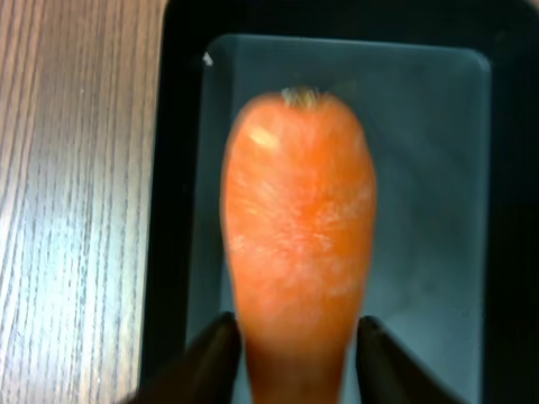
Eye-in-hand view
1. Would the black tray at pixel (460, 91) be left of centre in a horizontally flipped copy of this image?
Yes
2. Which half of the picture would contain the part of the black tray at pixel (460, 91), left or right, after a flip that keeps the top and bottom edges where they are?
Left
